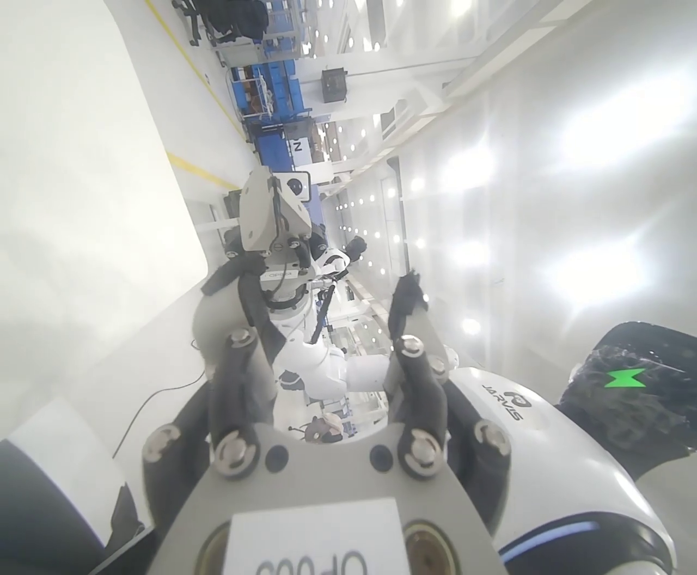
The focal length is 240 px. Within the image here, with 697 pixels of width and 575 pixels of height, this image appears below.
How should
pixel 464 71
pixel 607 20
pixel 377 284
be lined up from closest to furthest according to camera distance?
pixel 607 20, pixel 464 71, pixel 377 284

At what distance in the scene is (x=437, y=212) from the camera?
6768mm

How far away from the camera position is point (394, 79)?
20.563ft

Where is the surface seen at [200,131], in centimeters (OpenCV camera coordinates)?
(-159.6, -182.1, 286.9)

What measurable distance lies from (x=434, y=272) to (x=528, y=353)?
2.92 metres

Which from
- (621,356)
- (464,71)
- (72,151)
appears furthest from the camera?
(464,71)

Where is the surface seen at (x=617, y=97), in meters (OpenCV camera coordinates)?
(4.178, -2.777, 3.586)

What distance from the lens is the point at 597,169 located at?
3.83 meters

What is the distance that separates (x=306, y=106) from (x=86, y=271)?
7530 mm

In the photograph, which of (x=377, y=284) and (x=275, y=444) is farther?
(x=377, y=284)

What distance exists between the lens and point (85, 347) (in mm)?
295

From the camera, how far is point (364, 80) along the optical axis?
6.18 meters

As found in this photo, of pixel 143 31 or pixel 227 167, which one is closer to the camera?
pixel 143 31

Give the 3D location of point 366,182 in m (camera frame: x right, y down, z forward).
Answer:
(1.120, -3.672, 8.602)

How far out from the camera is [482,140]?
5.61 meters

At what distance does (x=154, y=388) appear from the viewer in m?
1.29

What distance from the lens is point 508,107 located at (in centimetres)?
506.5

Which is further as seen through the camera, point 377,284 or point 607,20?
point 377,284

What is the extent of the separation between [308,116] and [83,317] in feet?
24.49

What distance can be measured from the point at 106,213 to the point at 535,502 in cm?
69.9

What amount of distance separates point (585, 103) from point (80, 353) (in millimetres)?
6434

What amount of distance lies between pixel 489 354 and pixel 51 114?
7.12m

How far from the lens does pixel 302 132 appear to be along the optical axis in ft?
21.31
